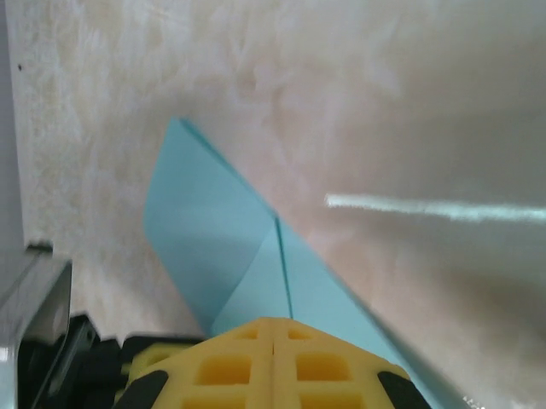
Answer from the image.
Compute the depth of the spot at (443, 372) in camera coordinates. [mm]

104 millimeters.

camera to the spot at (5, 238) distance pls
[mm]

550 millimeters.

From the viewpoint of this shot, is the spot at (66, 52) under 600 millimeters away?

Yep.

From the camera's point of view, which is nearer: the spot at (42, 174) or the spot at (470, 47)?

The spot at (470, 47).

